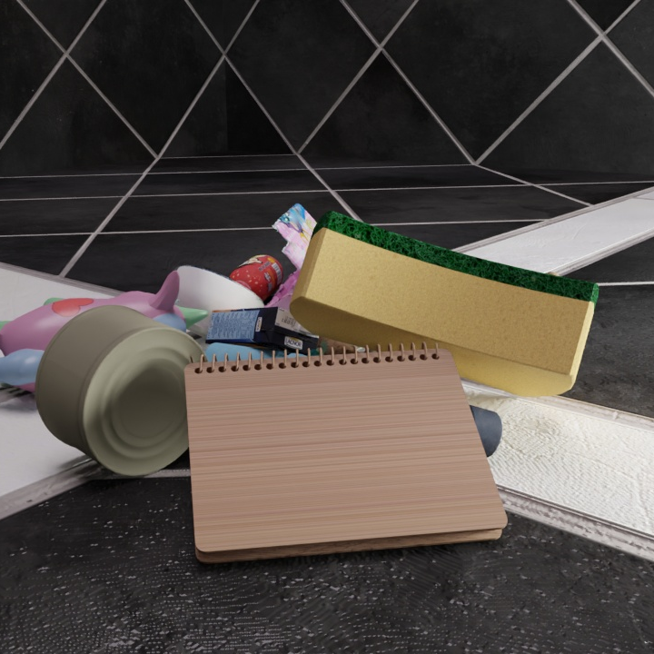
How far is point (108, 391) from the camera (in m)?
0.651
